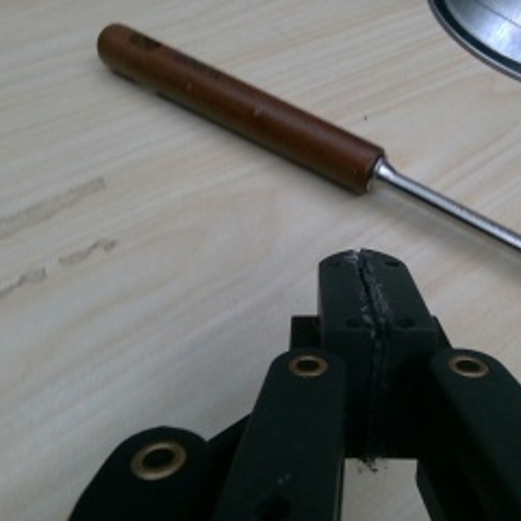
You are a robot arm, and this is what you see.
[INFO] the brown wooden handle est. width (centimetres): 1.8
